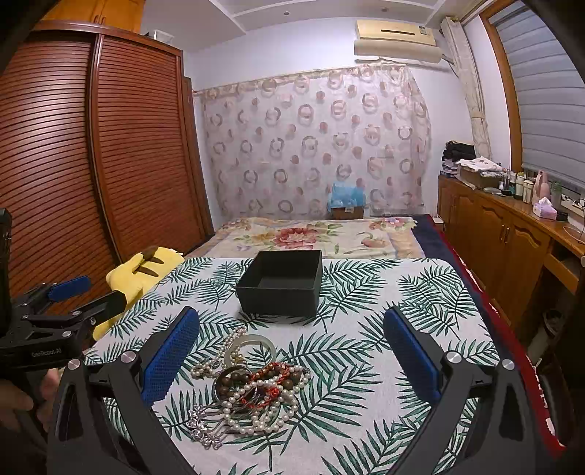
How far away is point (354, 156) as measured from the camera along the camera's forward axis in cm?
200.0

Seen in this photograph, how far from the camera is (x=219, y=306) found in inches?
15.71

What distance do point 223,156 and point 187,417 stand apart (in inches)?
95.07

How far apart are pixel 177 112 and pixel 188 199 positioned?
602 mm

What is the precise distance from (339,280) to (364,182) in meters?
1.891

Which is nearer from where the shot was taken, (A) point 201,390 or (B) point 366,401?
(B) point 366,401

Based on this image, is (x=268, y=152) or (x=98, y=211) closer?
(x=98, y=211)

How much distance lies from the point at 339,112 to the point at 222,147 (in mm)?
1257

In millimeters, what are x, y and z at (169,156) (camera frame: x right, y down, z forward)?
(-731, -540, 1130)

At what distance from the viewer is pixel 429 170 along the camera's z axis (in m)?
1.858

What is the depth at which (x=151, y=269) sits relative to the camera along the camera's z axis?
0.729 metres

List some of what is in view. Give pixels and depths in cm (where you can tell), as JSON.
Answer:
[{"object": "box", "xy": [282, 283]}, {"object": "slatted wardrobe", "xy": [110, 154], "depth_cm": 70.6}]

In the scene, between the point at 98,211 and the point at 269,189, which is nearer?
the point at 98,211

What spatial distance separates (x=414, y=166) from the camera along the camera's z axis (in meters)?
1.851

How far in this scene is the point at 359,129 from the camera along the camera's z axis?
6.137ft

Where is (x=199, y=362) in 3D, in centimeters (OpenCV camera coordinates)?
(-13.2, 16.7, 27.6)

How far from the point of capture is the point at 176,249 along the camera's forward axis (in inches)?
48.67

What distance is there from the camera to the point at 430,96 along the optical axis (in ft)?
5.001
